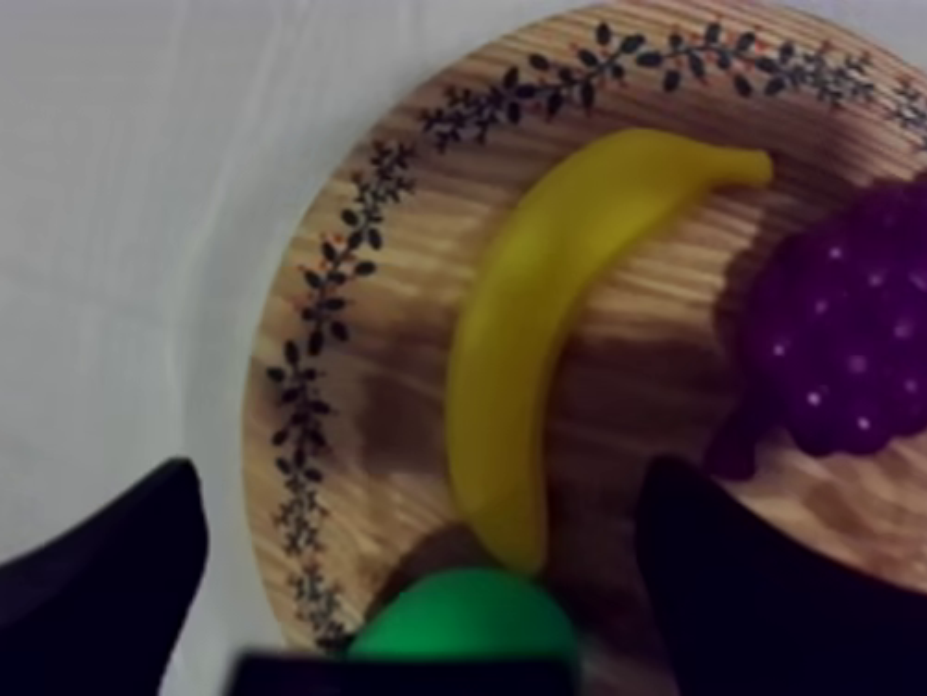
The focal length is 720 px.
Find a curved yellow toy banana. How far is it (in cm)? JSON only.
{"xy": [617, 189], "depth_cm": 19.2}
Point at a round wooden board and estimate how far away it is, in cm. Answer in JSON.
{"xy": [750, 76], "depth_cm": 19.7}
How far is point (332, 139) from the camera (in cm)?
24.9
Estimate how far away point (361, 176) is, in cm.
23.7
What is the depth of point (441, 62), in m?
0.235
